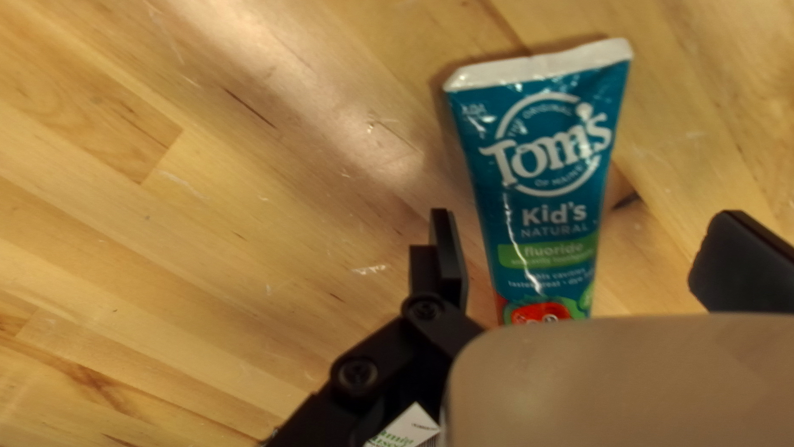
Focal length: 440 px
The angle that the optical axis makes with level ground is 52°.
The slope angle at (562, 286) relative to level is 6°.
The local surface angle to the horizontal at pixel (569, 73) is 32°.
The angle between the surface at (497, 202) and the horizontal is 24°.
